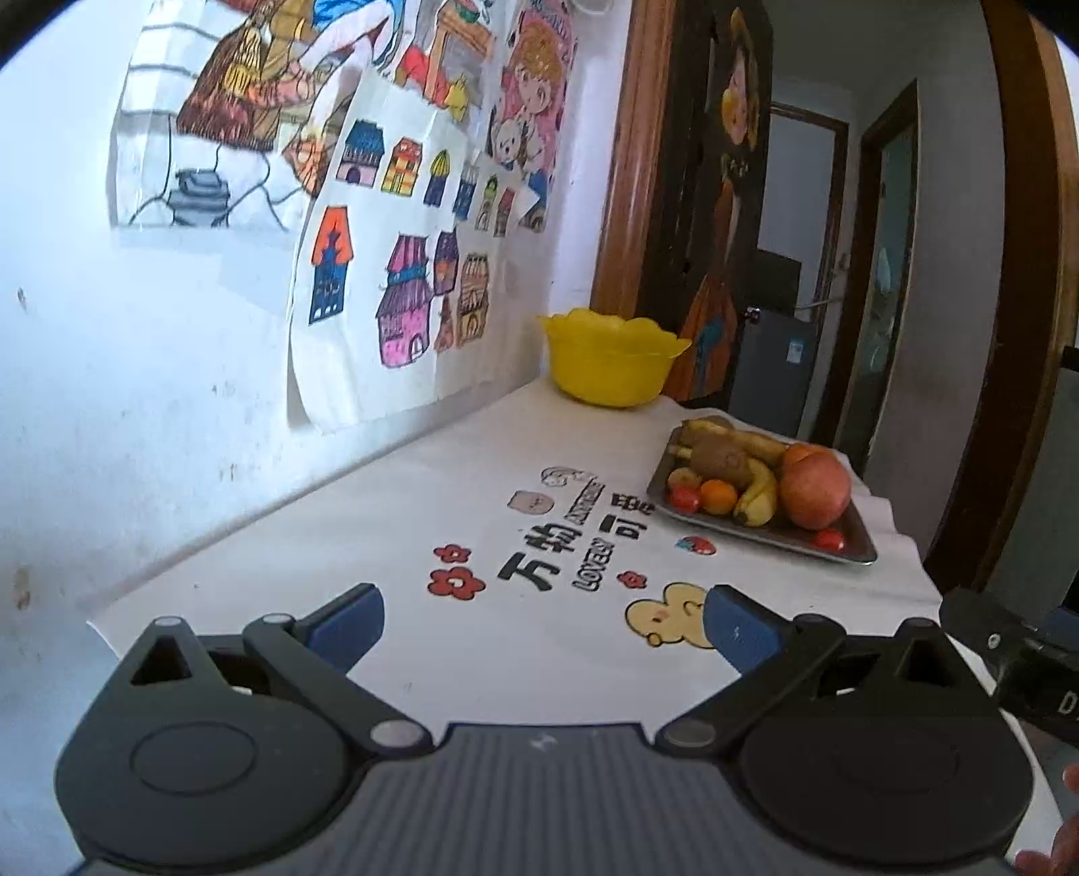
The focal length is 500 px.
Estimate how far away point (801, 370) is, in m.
1.93
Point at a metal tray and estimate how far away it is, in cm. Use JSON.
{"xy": [796, 540], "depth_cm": 34.6}
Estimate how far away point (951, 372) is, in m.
1.04
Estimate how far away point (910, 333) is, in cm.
134.6
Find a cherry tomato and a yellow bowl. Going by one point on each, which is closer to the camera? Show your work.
Cherry tomato: pixel (829, 540), depth ≈ 34.5 cm
Yellow bowl: pixel (605, 360), depth ≈ 62.5 cm
Comparison: 34.5 < 62.5
Answer: cherry tomato
